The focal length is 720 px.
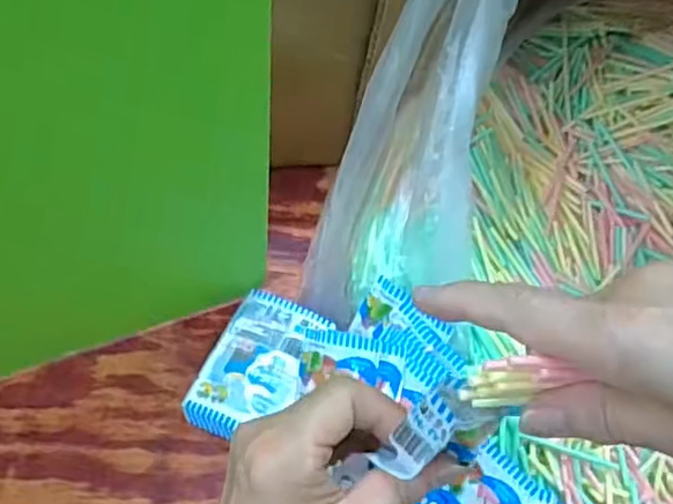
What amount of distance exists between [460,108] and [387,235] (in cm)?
10.5

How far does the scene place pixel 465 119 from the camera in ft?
1.491

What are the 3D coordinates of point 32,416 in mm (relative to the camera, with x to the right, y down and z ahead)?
(-211, 114, 500)

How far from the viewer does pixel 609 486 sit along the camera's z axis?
1.487 ft

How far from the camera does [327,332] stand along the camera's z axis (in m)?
0.530

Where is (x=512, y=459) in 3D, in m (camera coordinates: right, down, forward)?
(0.111, 0.131, 0.454)

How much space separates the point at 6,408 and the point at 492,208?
0.369 m

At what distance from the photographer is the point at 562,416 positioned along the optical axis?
0.250 m

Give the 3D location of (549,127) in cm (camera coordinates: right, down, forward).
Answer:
(16.9, -9.9, 57.1)

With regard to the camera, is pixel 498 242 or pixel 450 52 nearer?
pixel 450 52

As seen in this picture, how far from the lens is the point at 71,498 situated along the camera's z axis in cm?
47.4

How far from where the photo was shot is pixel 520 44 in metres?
0.601

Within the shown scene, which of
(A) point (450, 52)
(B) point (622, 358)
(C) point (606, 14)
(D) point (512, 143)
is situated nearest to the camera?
(B) point (622, 358)

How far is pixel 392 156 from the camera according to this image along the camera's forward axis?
49.4cm

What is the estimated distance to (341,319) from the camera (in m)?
0.537

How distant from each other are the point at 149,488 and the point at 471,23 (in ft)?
1.196

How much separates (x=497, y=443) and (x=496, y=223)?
15.3 centimetres

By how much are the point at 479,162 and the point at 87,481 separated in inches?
13.81

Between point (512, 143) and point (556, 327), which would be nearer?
point (556, 327)

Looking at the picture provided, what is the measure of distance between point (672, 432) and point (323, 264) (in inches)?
13.01

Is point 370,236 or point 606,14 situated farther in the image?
point 606,14

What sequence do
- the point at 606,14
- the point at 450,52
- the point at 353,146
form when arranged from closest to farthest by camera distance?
the point at 450,52
the point at 353,146
the point at 606,14

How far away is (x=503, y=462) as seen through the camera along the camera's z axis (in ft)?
1.475
